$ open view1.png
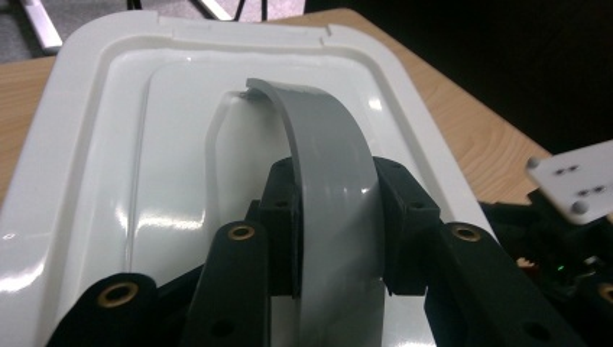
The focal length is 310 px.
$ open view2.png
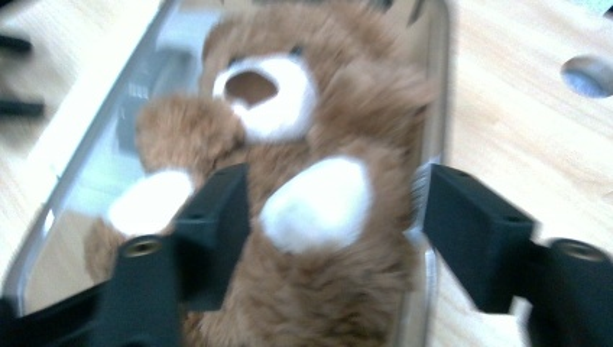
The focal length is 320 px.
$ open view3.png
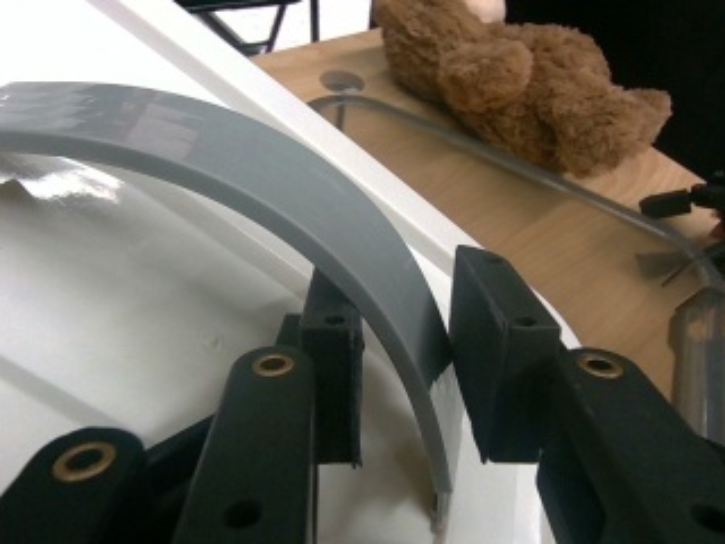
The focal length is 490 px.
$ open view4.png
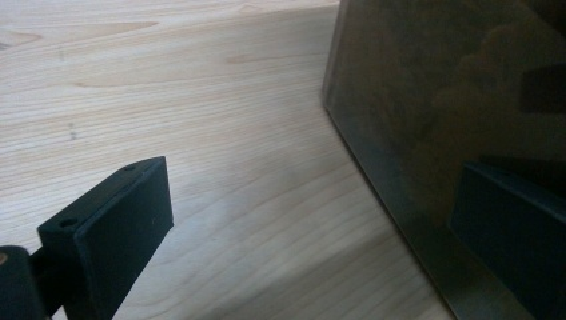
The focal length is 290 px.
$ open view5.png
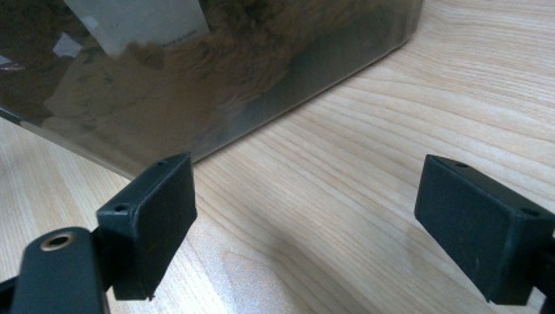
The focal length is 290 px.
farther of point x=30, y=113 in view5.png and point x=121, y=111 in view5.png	point x=121, y=111 in view5.png
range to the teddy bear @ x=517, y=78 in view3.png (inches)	15.9
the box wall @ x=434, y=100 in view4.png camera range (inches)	3.7
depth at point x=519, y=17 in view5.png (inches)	6.0
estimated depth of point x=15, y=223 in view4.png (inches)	5.0
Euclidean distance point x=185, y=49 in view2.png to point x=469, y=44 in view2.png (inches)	11.7
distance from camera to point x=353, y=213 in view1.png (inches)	3.1
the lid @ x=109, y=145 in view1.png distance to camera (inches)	4.7
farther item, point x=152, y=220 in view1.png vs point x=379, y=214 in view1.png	point x=152, y=220 in view1.png
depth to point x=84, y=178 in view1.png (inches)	4.1
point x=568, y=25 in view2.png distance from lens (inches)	12.8
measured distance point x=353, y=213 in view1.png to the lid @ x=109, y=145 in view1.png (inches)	3.9
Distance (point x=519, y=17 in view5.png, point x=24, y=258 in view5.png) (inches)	8.8
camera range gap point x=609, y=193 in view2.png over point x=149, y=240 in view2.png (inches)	7.3
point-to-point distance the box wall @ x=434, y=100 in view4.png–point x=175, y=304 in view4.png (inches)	4.9
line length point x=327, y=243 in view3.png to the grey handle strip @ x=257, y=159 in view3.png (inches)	0.8
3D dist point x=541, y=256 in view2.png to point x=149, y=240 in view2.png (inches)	3.3
